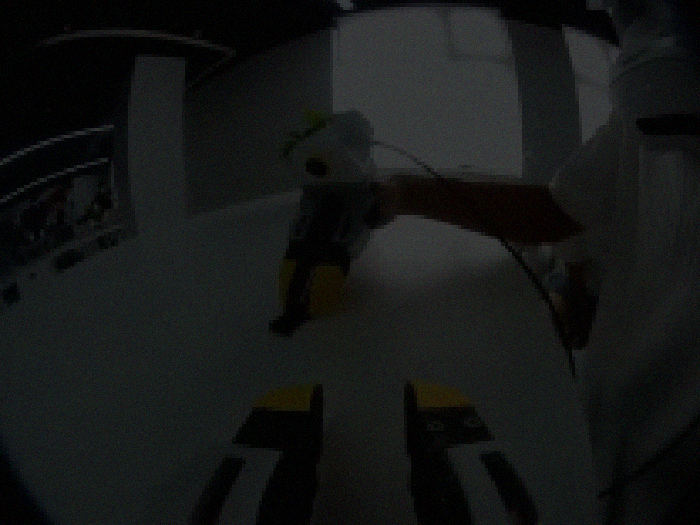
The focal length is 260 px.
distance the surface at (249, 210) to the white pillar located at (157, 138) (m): 2.07
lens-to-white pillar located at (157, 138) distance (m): 1.80
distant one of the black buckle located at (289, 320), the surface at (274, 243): surface at (274, 243)
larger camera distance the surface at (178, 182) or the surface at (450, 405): surface at (178, 182)
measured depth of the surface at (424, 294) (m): 0.26
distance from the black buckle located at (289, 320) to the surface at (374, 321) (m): 0.08
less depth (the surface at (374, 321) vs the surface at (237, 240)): surface at (374, 321)
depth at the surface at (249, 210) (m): 0.92
